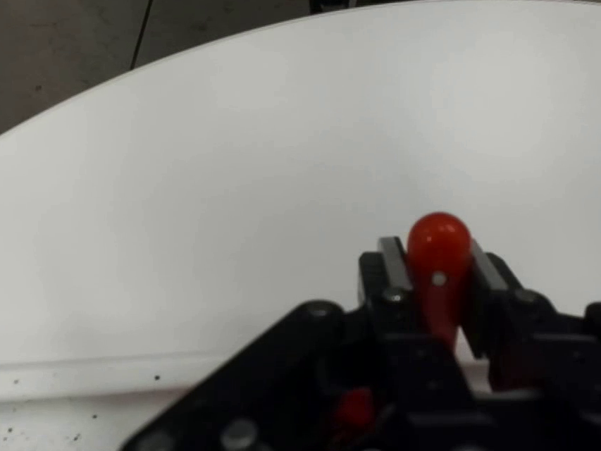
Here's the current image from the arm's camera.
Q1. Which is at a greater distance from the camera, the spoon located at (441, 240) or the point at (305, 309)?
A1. spoon located at (441, 240)

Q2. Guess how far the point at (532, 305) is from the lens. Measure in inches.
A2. 4.8

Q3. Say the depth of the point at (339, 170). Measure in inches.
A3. 9.5

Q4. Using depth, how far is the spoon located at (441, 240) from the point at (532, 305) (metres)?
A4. 0.034

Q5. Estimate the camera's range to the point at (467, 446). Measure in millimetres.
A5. 73

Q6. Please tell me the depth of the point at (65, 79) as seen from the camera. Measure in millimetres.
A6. 976

